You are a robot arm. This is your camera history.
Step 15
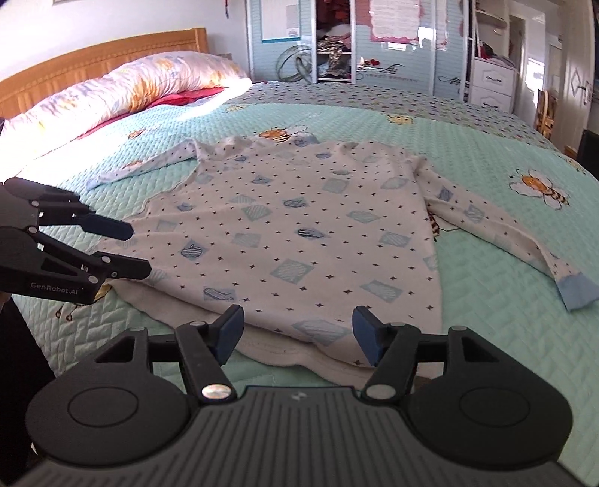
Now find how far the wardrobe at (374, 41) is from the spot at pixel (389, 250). 241.4 cm or so.
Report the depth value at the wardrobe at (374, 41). 185.5 cm.
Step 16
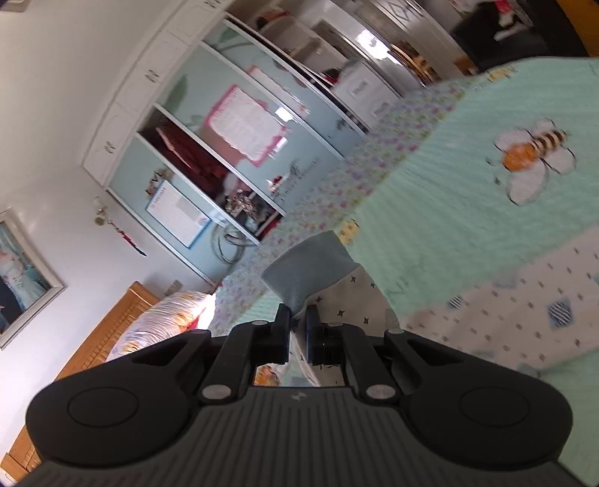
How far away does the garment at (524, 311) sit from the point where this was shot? The depth is 17.5 cm.
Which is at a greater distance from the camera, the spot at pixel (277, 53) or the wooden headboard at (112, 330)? That would be the spot at pixel (277, 53).
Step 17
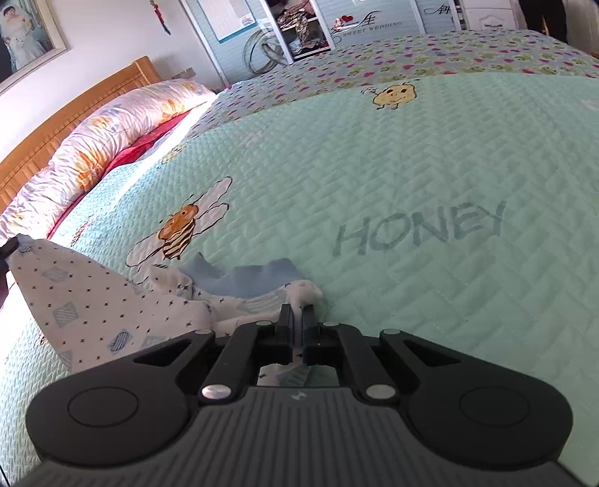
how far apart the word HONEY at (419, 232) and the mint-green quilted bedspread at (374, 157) roughly 12.4 cm
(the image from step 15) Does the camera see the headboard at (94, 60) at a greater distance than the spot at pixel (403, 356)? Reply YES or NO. YES.
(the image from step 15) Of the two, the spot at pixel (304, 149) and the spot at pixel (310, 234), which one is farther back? The spot at pixel (304, 149) is further away.
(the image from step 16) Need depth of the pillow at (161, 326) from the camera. The pillow at (161, 326) sits about 134.5 cm away.
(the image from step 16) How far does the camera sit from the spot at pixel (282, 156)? 223.9 cm.
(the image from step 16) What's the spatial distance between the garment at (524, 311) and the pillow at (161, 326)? It's about 155.7 cm.
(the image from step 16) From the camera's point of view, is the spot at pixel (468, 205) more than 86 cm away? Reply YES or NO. NO.
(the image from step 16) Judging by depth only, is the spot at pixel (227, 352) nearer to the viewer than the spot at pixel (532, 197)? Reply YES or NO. YES.
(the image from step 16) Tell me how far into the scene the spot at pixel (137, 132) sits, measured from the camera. It's about 215.9 cm away.
